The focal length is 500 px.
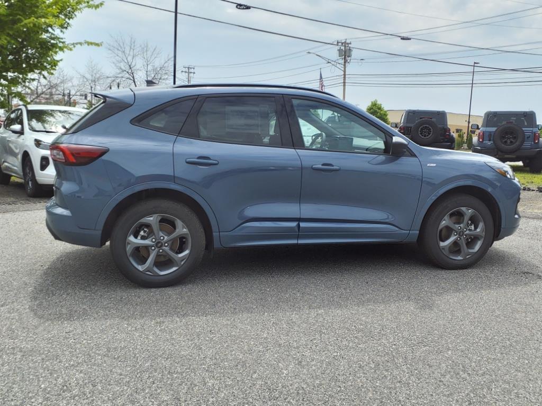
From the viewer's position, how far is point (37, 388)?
2648 millimetres

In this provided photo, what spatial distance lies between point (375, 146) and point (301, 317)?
72.6 inches

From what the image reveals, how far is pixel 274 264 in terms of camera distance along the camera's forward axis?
5113 mm

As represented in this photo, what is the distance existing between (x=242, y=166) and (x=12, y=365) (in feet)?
7.29

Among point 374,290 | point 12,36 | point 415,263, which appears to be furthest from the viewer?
point 12,36

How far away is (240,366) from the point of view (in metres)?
2.93

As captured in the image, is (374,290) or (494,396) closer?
(494,396)

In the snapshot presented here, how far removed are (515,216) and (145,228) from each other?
142 inches

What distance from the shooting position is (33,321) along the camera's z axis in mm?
3545

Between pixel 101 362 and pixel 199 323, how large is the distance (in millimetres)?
784

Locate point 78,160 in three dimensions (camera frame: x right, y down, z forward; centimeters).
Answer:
(-154, -34, 403)

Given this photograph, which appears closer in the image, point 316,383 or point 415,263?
point 316,383

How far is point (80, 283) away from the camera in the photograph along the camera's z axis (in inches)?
174

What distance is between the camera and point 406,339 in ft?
10.9

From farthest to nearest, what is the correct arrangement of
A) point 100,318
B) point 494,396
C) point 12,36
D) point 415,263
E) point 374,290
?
point 12,36 > point 415,263 > point 374,290 > point 100,318 > point 494,396

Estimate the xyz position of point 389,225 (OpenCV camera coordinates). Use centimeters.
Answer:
(111, 21, 470)

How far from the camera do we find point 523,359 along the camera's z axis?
10.0 feet

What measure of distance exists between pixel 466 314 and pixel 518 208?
20.2 ft

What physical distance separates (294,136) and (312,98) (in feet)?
1.36

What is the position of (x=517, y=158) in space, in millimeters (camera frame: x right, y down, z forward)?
(7543, -1353, 15453)

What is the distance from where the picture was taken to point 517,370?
115 inches

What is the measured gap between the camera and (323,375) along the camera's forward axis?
9.29 feet

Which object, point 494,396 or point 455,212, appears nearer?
point 494,396
